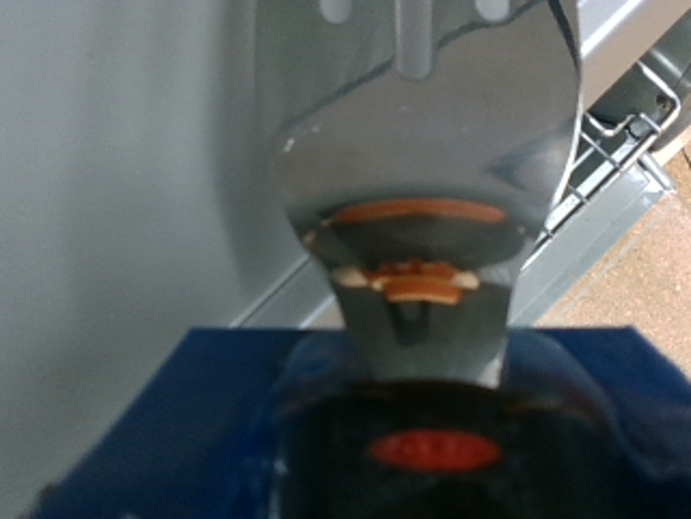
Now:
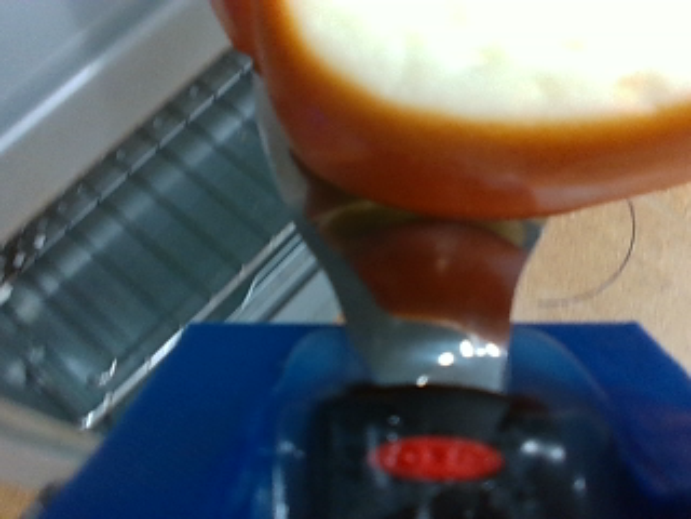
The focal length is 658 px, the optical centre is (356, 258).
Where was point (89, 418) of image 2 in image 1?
out of view
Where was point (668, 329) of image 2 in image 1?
out of view
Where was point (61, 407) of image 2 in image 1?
out of view
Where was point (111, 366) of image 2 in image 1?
out of view
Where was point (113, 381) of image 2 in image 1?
out of view
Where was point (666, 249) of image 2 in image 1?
out of view
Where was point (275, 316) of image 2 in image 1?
hidden
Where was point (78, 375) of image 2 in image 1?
out of view
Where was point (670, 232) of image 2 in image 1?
out of view
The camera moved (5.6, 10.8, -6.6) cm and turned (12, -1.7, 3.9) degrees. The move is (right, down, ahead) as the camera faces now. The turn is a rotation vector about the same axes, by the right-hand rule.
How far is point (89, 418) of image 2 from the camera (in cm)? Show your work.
In image 1: out of view, so can't triangulate
Depth by eye ≈ 26.4 cm
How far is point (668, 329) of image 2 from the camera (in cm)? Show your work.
In image 1: out of view, so can't triangulate
Depth by eye ≈ 38.9 cm
